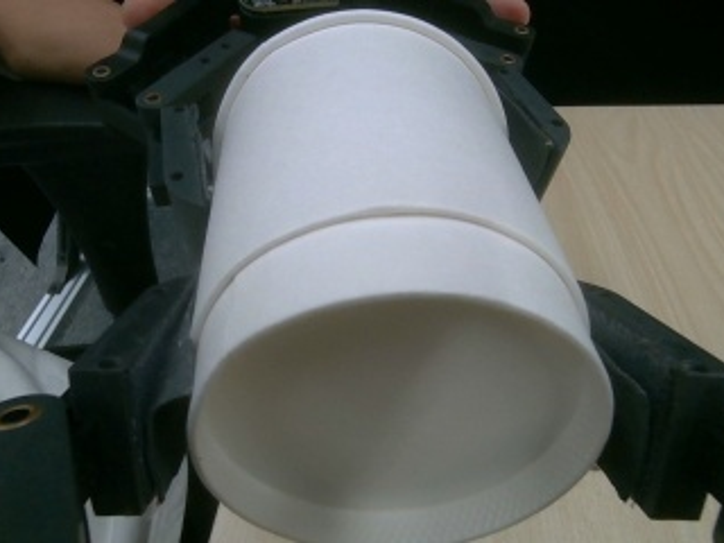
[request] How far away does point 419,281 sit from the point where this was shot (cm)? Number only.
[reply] 6
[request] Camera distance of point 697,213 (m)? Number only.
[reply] 0.33
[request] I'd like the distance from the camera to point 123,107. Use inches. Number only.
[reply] 6
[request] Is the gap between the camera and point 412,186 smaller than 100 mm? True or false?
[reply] True.
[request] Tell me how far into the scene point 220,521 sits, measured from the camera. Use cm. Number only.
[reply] 21
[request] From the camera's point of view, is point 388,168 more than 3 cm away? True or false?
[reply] True.
